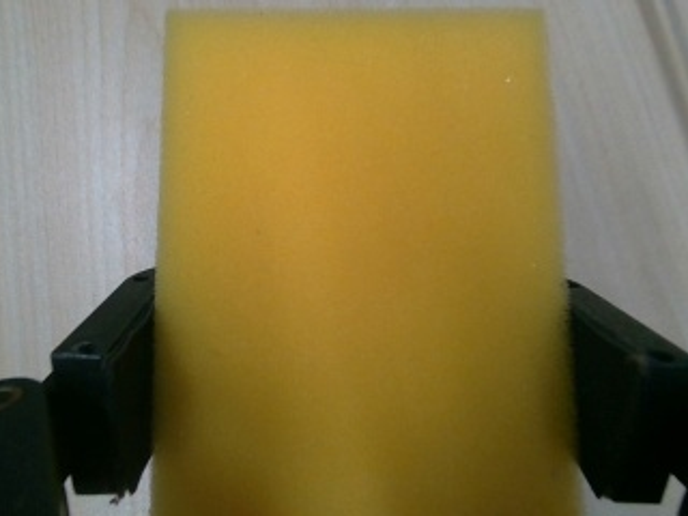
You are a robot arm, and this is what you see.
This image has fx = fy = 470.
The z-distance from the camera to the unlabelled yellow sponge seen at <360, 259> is 67mm.
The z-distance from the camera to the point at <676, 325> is 134mm.
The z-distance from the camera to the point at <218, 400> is 65mm.
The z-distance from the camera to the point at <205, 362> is 66mm.
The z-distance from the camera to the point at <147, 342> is 66mm.
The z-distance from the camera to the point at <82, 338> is 61mm.
